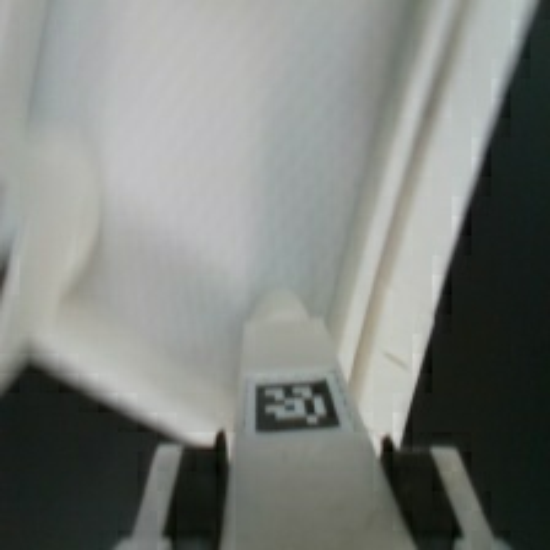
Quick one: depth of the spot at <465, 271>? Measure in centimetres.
19.1
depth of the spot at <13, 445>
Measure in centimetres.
18.4
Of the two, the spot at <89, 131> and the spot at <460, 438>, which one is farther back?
spot at <460, 438>
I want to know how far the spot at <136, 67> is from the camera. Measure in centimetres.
16.6
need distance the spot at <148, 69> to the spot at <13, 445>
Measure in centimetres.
12.0
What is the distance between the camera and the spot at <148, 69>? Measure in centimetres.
16.6
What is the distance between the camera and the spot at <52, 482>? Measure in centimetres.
18.8
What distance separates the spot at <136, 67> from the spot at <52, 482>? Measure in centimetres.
11.9
